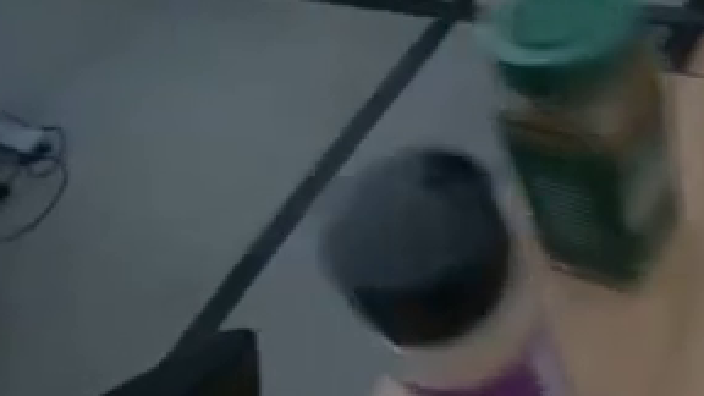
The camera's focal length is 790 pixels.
Query: Estimate the camera's range to the spot at (x=113, y=250). Use m. No need to be exact. Digits only.
Result: 1.9
Query: Next, the distance between the purple jar @ (x=446, y=314) and the spot at (x=20, y=3). Use m. No need to be exact. Digits only.
Result: 3.2
Query: how far away is the purple jar @ (x=446, y=314) from the camera in this shot
Use m. No need to be exact. Digits only.
Result: 0.2
